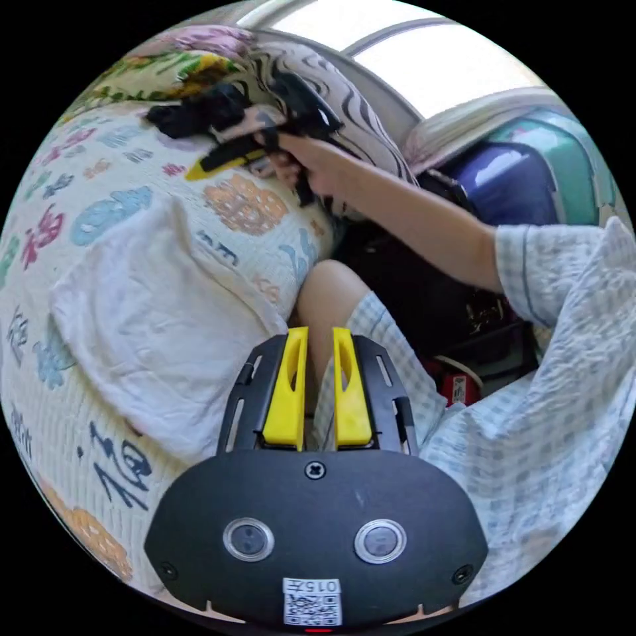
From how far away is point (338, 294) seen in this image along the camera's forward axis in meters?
0.324

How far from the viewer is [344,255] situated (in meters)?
0.570

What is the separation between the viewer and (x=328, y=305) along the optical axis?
319 mm

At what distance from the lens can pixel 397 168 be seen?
0.395 meters

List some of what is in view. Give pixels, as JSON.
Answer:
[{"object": "patterned quilt", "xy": [99, 199]}, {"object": "white t-shirt", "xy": [152, 318]}]

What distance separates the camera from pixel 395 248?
0.489m

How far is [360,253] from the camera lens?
55.0 centimetres

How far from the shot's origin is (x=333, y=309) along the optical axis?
31.2 centimetres
